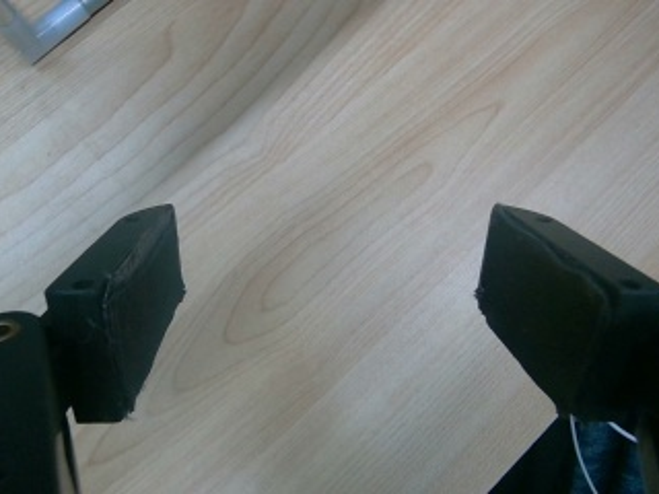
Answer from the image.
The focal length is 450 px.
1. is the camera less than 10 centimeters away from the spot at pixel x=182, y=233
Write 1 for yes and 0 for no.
0
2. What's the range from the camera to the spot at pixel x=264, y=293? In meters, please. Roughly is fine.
Approximately 0.20 meters.
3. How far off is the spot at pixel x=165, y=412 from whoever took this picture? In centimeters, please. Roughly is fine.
About 19 centimeters.
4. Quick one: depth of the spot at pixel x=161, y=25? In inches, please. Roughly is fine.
Estimated at 8 inches.
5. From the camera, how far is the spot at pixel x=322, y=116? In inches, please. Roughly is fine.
Estimated at 8 inches.
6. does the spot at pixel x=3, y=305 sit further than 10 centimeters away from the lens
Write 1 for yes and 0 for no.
1
